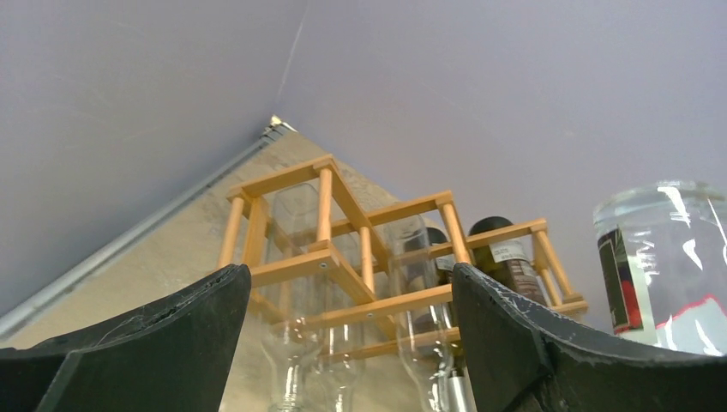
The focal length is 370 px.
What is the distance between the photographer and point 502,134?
2.100 feet

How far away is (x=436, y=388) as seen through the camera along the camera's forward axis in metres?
0.368

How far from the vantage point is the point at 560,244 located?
2.337 feet

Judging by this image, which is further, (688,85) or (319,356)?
(688,85)

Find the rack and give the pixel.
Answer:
[377, 257]

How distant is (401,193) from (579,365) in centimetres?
72.6

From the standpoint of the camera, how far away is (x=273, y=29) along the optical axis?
1.948 ft

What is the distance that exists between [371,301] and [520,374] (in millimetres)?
301

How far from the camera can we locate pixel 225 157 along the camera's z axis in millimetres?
681

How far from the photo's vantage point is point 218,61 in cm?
50.5

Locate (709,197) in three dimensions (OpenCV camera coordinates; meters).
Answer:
(0.260, -0.009, 0.278)

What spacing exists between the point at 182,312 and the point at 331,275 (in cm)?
24.4

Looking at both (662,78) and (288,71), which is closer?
(662,78)

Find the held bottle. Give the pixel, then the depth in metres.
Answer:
(664, 266), 0.272 metres

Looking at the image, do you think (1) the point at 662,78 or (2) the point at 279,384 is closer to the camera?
(2) the point at 279,384

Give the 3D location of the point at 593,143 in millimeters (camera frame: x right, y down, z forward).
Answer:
(365, -107, 593)

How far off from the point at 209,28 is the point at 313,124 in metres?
0.337

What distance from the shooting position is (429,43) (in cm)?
60.4

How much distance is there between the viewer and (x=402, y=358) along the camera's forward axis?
1.273 ft
